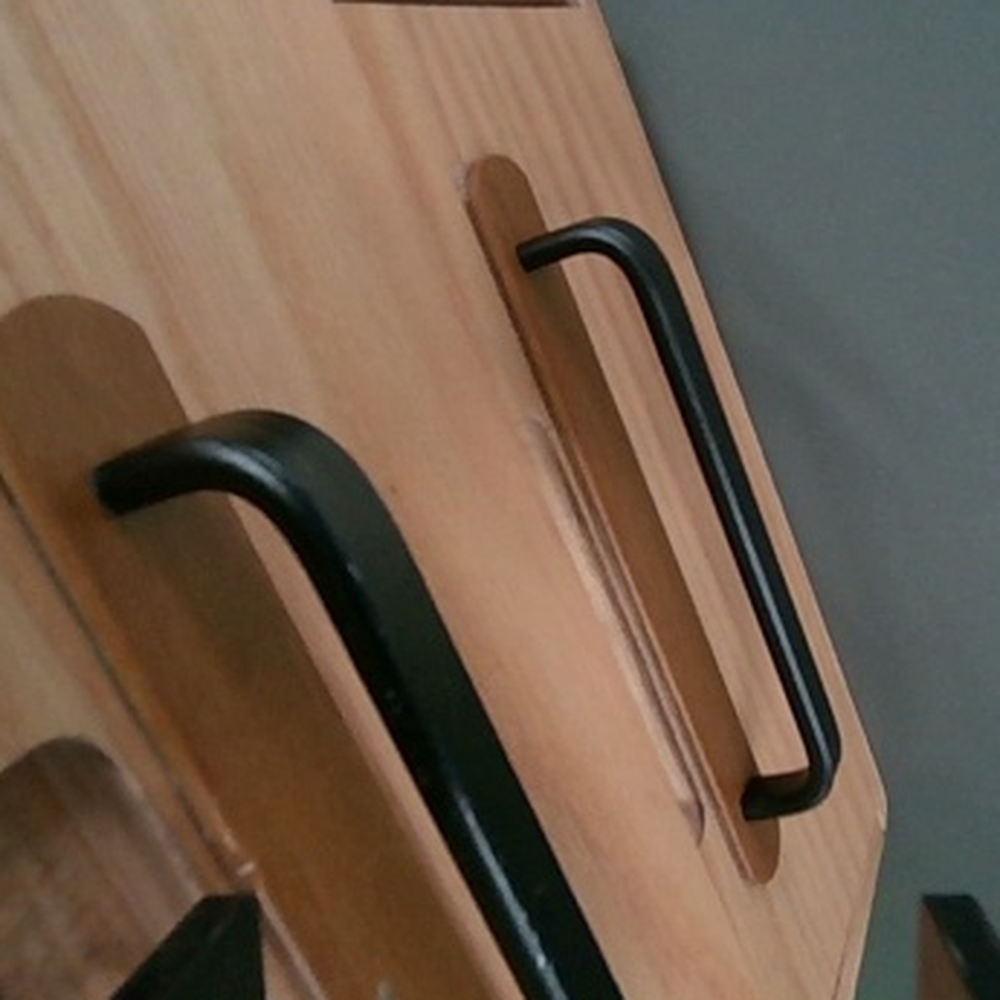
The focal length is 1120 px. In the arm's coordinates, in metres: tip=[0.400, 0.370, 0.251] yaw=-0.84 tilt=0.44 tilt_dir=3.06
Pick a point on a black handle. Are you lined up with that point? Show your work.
Black handle: at (613, 239)
Going straight down, the gripper lands at: (578, 915)
Offset right in the picture ≈ -0.044 m (as if seen from straight overhead; perspective puts the point's pixel right of the landing spot)
Offset up in the picture ≈ 0.068 m
Picture right, in the arm's axes = (cos(yaw), sin(yaw)) = (cos(-0.84), sin(-0.84)) = (0.667, -0.745)
Picture up, in the arm's axes = (-sin(yaw), cos(yaw)) = (0.745, 0.667)
Move = offset right × picture right + offset up × picture up = -0.044 × (0.667, -0.745) + 0.068 × (0.745, 0.667) = (0.021, 0.078) m
New position = tip + move = (0.400, 0.370) + (0.021, 0.078) = (0.421, 0.448) m
Length of the move = √(0.021² + 0.078²) = 0.081 m
Lined up (within 0.02 m)? 0.081 ≥ 0.02, so no
